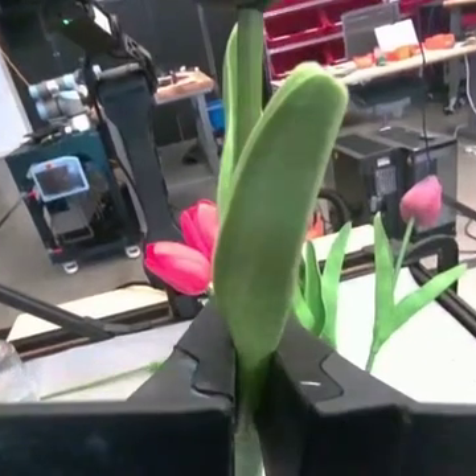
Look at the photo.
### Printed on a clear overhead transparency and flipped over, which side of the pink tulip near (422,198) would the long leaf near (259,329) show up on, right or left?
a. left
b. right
b.

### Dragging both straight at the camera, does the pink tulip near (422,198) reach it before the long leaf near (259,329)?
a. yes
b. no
b.

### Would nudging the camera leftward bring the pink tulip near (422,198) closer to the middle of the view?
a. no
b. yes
a.

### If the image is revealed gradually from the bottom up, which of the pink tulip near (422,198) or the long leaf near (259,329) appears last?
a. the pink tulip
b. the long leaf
a.

